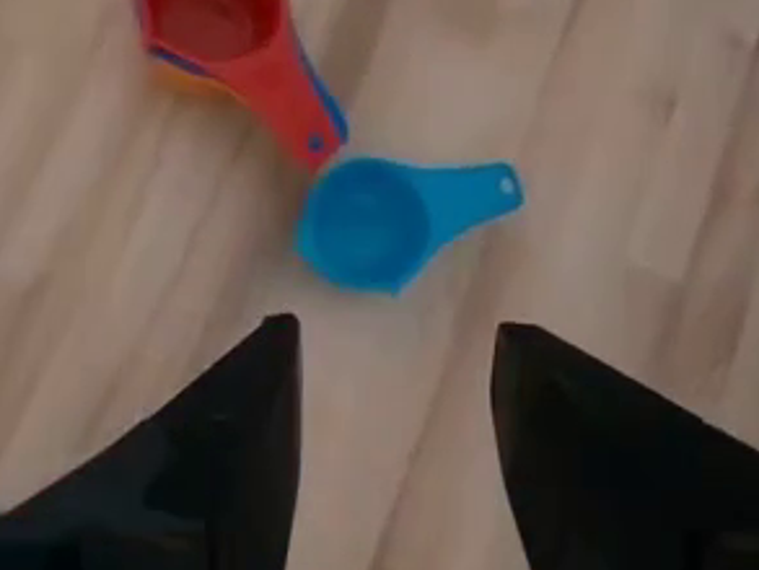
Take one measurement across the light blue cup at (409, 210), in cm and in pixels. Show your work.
True size ~ 6.3 cm
Opposite edges: (406, 281), (411, 167)
Size in the image = sqrt((411 - 406)**2 + (281 - 167)**2) = 114 px
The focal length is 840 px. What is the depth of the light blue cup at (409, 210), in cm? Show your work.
Depth = focal length * true size / size in the image = 840 * 6.3 / 114 = 46.4 cm
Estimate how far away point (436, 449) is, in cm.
48.1
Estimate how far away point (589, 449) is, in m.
0.08
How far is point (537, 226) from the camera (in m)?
0.53
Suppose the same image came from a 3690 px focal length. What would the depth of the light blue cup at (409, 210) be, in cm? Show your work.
Depth = focal length * true size / size in the image = 3690 * 6.3 / 114 = 203.9 cm
